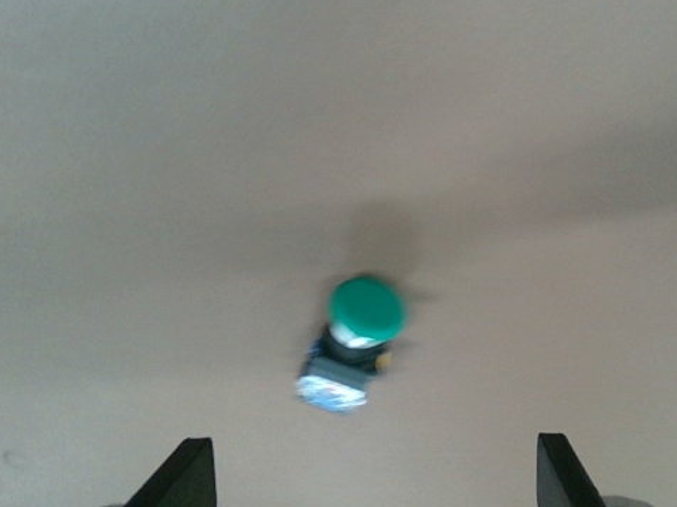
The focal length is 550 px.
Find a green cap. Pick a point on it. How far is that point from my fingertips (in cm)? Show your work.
Where the fingertips would meet: at (379, 448), depth ≈ 16.4 cm
Green cap: at (367, 305), depth ≈ 27.3 cm
Ahead = object depth - fingertip depth = 27.3 - 16.4 = 10.9 cm
Right of the fingertips ≈ -1.3 cm
Down from the fingertips ≈ -3.0 cm
Distance = √(ahead² + right² + down²) = √(10.9² + (-1.3)² + (-3.0)²) = 11.4 cm
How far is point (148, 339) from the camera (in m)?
0.33
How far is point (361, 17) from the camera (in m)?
0.21
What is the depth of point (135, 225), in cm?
28.1
